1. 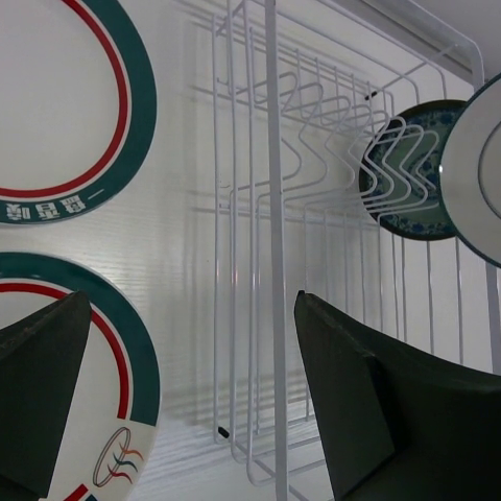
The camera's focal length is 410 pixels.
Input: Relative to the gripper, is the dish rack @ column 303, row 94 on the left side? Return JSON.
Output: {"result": false}
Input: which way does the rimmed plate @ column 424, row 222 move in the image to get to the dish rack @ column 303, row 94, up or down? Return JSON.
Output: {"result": "up"}
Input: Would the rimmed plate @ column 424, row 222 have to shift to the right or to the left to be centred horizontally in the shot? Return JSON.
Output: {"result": "left"}
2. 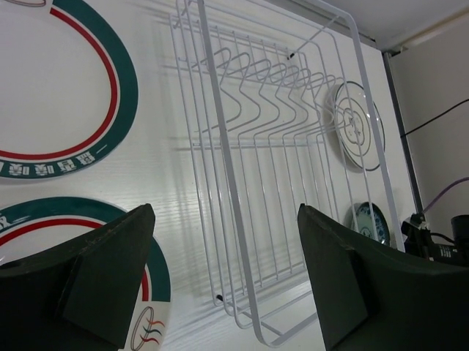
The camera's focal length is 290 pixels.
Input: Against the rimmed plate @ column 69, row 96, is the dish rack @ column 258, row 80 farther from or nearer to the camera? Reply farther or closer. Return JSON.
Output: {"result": "farther"}
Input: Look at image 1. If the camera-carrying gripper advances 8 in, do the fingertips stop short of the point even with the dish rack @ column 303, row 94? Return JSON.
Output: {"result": true}
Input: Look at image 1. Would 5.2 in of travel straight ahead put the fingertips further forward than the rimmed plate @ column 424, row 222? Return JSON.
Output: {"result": false}
